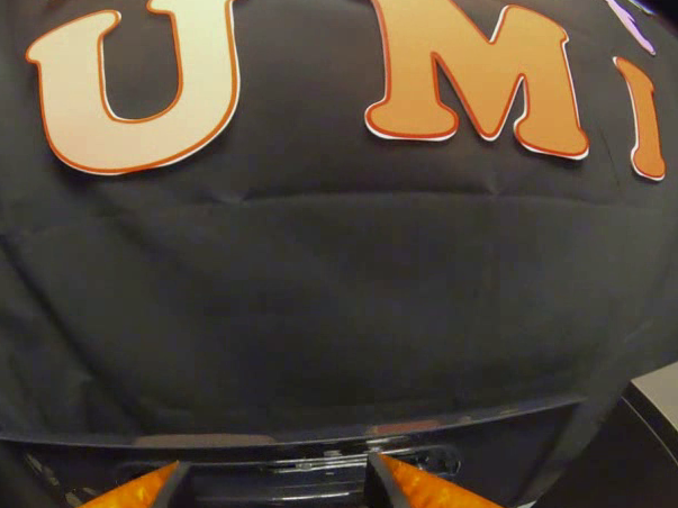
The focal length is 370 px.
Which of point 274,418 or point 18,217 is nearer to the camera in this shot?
point 18,217

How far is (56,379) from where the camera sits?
49.1cm

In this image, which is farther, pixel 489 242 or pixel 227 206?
pixel 489 242

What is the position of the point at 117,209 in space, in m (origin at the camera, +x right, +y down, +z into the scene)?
(-0.298, -0.084, 0.442)

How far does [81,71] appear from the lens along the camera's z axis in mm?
363

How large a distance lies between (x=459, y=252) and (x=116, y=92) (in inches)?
21.07

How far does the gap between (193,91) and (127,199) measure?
19.0 centimetres

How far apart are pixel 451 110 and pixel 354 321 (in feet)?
1.219

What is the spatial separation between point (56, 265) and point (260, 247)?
331mm

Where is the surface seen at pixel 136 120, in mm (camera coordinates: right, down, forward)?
(-248, -215, 402)

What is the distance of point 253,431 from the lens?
0.570 m

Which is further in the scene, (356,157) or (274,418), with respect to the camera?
(274,418)

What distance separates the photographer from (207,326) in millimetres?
506

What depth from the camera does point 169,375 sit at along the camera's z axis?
52.6 cm

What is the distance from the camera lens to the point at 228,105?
41.4cm

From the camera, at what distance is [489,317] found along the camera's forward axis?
556 mm

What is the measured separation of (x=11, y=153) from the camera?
0.381m

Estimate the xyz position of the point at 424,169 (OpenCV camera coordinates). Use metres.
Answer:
(0.115, -0.132, 0.471)

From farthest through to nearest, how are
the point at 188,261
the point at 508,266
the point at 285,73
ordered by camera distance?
the point at 508,266 → the point at 188,261 → the point at 285,73

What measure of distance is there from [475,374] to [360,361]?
219mm

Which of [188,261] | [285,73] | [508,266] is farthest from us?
[508,266]

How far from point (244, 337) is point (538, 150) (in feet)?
1.826

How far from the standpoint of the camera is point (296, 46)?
0.397 m
